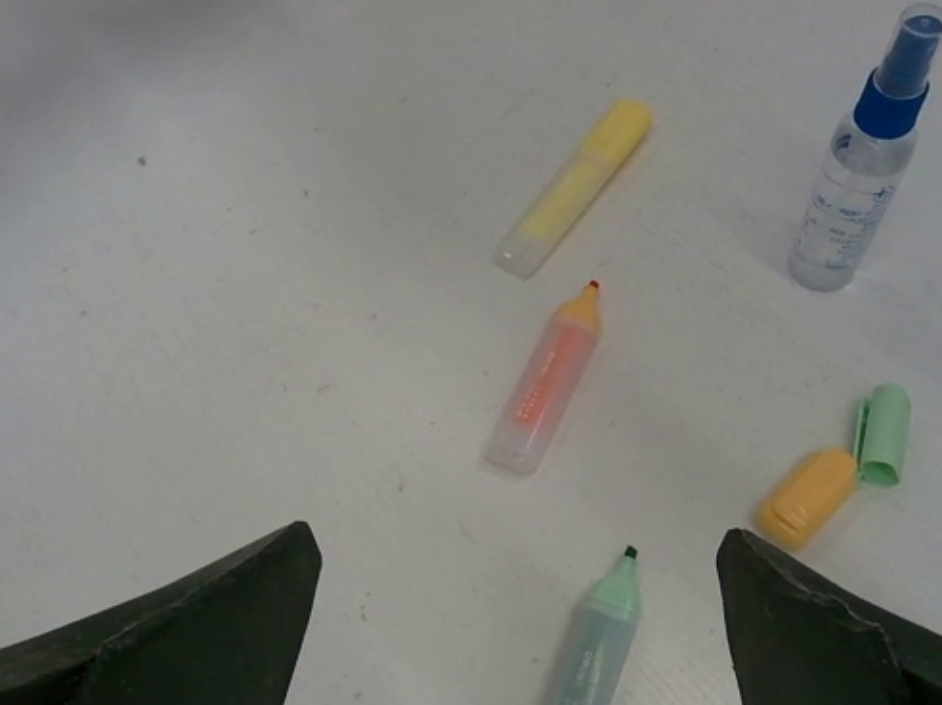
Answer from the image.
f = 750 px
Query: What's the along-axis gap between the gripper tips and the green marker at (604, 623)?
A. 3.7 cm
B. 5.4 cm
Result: B
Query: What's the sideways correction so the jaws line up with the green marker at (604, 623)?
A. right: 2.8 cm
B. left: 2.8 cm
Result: A
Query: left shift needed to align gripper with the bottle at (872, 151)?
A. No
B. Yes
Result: A
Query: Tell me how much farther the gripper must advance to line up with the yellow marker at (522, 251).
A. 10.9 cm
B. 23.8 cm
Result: B
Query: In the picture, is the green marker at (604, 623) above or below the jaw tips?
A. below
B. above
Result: A
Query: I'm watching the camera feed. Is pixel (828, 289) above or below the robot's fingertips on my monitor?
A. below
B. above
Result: B
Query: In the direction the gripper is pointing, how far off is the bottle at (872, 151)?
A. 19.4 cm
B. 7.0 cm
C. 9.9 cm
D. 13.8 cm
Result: A
